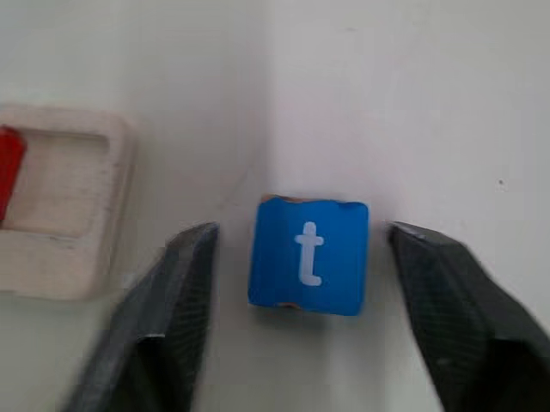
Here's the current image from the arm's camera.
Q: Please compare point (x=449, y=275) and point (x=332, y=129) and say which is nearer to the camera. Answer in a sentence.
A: The nearer one is point (x=449, y=275).
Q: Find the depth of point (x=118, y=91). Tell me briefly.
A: About 11.1 cm from the camera.
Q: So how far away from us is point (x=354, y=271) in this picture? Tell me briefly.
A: 9.4 cm.
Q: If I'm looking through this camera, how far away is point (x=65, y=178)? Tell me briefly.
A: 10.4 cm or so.
